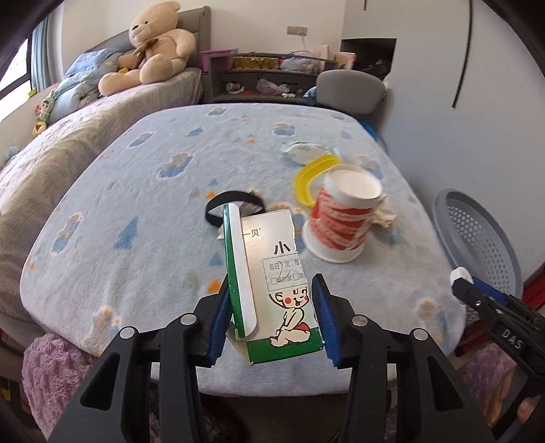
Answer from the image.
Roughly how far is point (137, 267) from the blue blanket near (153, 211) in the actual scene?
87 millimeters
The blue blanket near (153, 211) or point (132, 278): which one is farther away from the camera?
The blue blanket near (153, 211)
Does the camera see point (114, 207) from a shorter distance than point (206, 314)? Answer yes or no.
No
